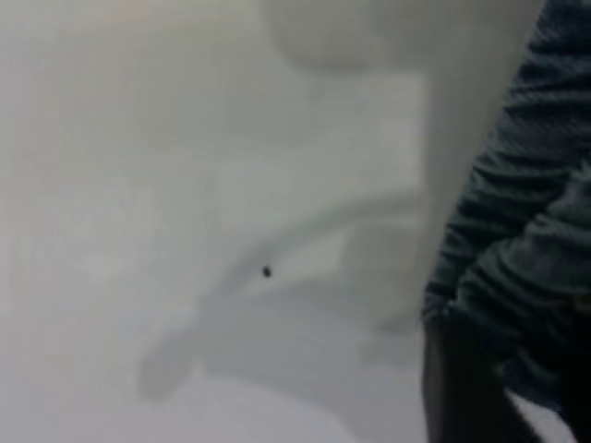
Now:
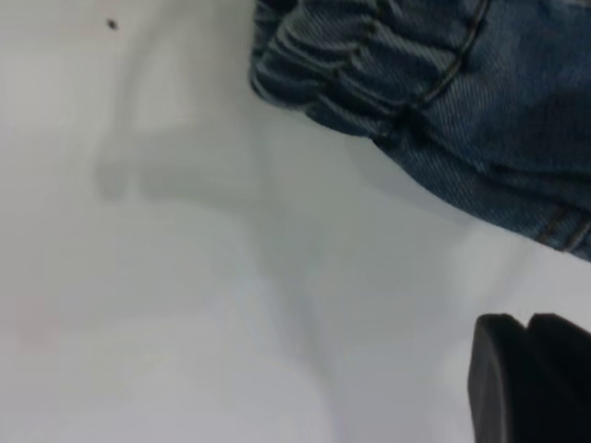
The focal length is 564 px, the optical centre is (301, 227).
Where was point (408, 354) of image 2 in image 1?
out of view
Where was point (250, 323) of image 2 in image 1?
out of view
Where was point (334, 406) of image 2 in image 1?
out of view
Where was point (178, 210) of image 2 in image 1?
[277, 413]
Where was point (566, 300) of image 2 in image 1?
out of view
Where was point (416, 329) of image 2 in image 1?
out of view
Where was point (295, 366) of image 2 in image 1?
out of view
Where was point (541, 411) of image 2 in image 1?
on the gripper
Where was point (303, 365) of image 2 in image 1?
out of view
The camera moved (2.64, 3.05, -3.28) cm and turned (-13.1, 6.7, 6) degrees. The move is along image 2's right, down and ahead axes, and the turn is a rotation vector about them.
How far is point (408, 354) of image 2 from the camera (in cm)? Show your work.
Same point in image 1: out of view, so can't triangulate
Estimated depth ≈ 29.8 cm
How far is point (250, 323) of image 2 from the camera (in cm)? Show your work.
Same point in image 1: out of view, so can't triangulate
Estimated depth ≈ 28.6 cm
